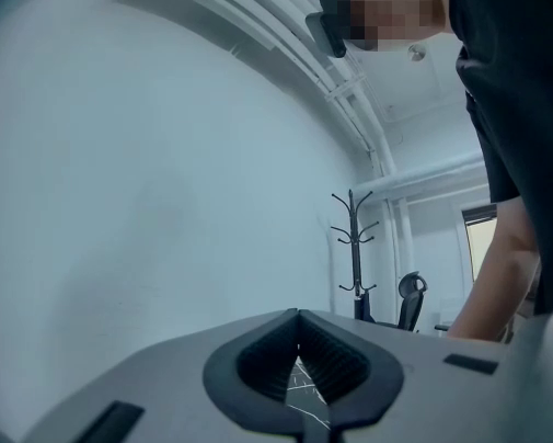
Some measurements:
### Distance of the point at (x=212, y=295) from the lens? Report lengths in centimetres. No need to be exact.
64 cm

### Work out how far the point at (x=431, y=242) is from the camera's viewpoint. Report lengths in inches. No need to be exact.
52 in

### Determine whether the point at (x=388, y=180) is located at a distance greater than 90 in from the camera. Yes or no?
no

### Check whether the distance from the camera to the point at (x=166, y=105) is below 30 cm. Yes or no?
no

